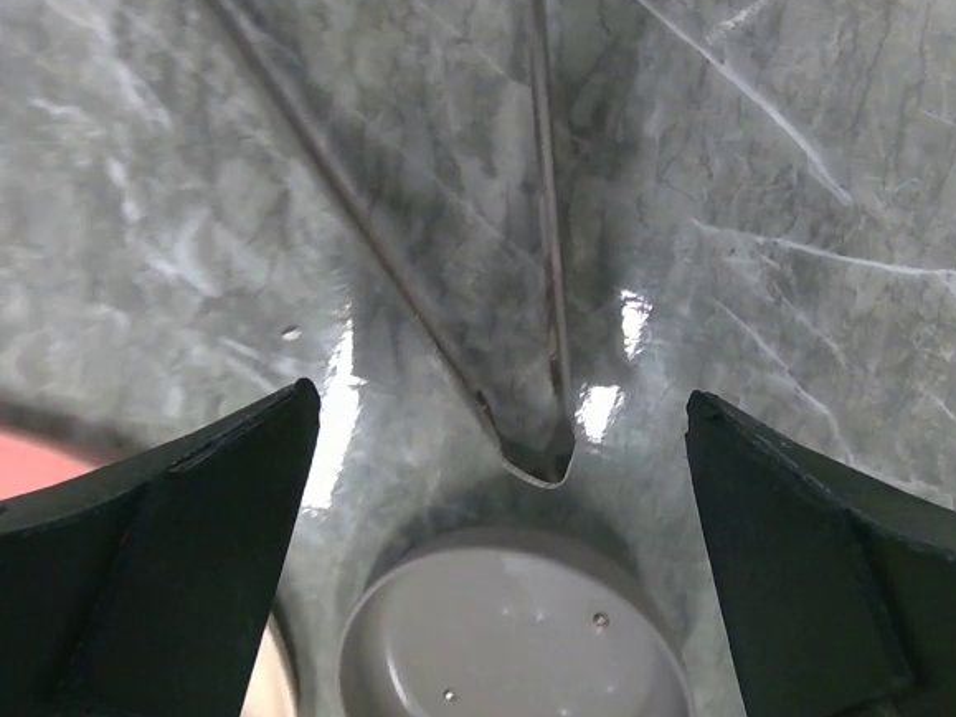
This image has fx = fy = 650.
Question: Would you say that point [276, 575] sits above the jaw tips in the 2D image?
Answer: no

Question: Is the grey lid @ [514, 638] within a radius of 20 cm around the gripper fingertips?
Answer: yes

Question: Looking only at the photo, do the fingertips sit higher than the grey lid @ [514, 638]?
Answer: yes

